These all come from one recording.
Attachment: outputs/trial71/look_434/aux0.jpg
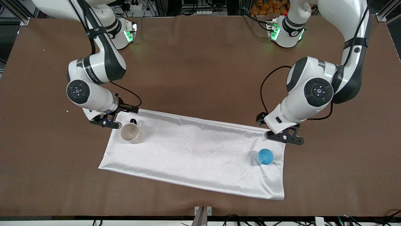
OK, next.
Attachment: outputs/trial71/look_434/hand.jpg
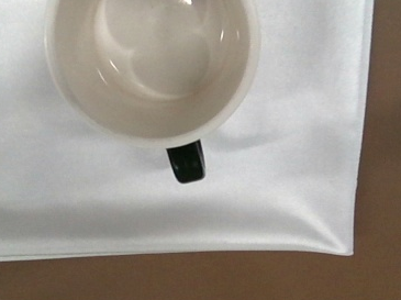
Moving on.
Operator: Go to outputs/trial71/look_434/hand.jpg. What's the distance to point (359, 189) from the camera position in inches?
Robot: 11.9
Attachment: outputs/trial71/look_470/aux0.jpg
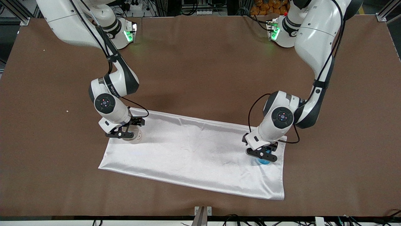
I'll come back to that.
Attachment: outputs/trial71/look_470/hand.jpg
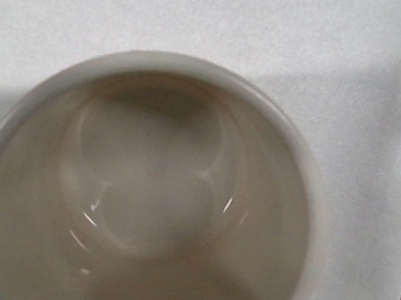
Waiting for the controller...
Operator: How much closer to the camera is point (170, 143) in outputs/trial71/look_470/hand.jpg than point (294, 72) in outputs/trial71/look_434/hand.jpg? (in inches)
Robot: 3.6
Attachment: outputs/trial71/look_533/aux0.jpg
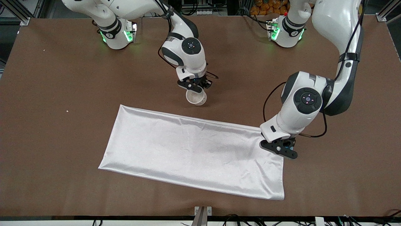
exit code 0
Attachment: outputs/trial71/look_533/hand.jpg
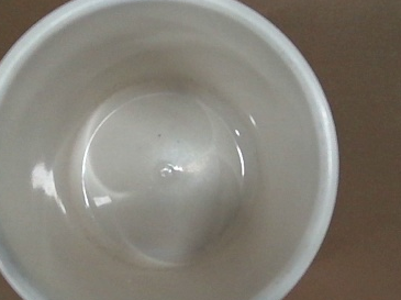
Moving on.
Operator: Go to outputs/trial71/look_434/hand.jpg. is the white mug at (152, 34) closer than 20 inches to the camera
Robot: yes
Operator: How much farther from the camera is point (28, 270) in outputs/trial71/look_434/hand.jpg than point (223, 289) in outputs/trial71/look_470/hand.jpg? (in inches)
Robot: 6.6
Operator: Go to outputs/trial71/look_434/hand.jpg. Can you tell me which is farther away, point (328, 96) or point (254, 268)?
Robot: point (254, 268)
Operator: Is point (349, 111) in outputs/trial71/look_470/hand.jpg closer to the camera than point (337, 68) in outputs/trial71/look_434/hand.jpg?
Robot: yes
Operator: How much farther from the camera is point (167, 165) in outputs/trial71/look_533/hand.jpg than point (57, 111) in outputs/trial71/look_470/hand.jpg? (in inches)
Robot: 1.0
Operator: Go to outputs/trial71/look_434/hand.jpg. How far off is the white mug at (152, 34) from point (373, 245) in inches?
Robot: 8.6
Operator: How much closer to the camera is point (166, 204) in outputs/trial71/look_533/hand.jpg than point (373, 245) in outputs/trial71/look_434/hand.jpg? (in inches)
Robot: 5.4
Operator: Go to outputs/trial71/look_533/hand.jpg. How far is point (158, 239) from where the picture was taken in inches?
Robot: 7.0
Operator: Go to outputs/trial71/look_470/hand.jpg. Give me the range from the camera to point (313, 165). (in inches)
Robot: 6.5
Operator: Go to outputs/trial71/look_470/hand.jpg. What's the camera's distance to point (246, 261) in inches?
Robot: 6.2
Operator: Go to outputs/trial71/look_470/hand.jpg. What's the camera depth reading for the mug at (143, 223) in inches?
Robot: 7.2
